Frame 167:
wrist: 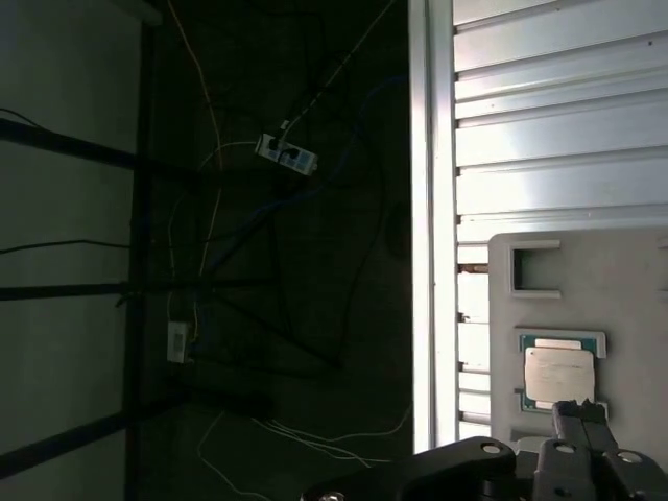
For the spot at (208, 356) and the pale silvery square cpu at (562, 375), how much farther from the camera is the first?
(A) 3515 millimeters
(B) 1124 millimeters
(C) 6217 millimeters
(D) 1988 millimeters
B
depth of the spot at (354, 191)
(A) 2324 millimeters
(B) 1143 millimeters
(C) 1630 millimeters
B
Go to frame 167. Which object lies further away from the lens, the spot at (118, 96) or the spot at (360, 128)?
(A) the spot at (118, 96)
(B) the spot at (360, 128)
A
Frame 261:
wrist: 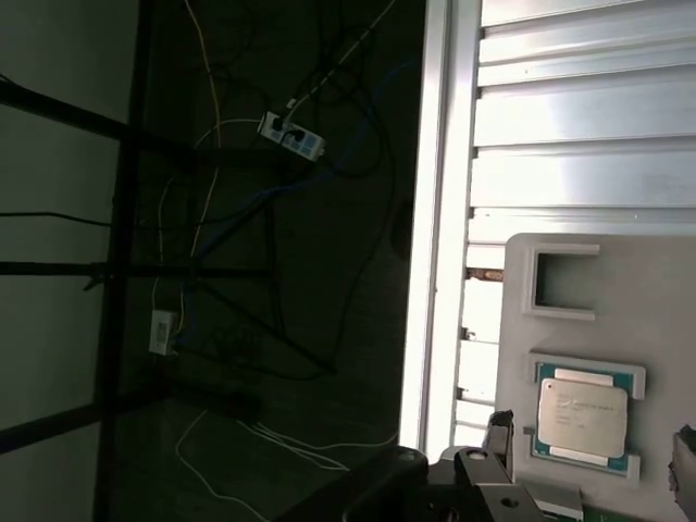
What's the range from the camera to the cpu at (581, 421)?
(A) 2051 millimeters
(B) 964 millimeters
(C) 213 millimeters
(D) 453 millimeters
C
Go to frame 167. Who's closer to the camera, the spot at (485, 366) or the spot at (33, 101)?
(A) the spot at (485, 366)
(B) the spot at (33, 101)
A
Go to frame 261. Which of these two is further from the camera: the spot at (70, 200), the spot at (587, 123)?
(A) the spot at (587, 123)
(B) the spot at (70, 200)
B
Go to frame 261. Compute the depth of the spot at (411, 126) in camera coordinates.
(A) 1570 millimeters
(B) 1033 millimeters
B
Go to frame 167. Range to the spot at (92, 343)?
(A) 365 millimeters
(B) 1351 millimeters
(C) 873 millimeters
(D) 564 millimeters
B
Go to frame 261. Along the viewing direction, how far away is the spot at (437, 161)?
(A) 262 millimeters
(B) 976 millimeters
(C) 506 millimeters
A
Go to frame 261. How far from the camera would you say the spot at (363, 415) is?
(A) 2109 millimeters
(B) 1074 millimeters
B
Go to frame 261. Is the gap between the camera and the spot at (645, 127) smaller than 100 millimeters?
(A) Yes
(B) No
B
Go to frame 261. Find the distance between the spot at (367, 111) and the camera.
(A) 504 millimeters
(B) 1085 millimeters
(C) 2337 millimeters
B
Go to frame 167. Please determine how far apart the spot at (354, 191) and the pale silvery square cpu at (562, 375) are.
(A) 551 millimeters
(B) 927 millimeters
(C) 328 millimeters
B
